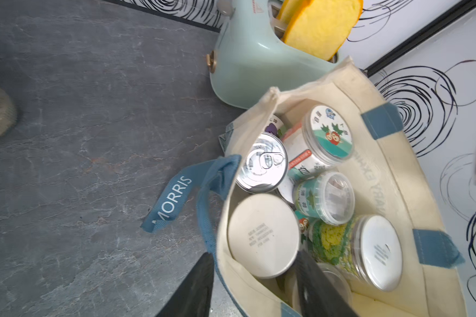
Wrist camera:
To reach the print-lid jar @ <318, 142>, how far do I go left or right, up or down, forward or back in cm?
right: 8 centimetres, then up: 0 centimetres, then forward: 15 centimetres
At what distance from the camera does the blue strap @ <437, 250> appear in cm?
22 centimetres
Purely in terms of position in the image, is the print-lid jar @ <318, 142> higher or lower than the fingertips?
higher
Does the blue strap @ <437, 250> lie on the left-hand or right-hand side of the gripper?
right
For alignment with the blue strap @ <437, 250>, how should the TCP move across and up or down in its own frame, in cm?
right: 22 centimetres, then down: 10 centimetres
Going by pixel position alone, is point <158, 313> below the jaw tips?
yes
